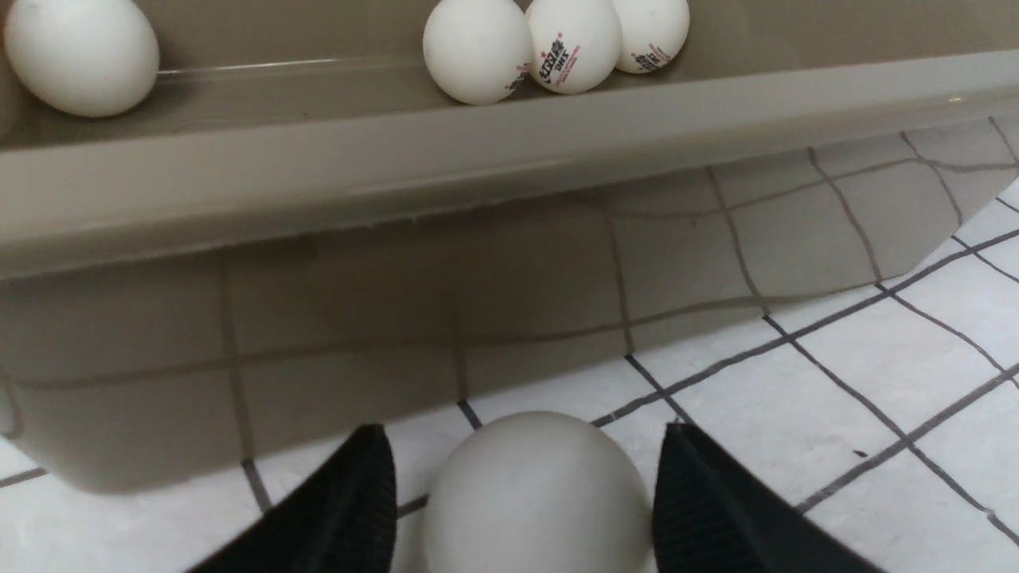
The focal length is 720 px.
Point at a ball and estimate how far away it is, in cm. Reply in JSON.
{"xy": [475, 42], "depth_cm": 26.2}
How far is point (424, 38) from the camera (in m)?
0.276
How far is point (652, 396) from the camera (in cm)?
19.0
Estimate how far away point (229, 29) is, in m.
0.257
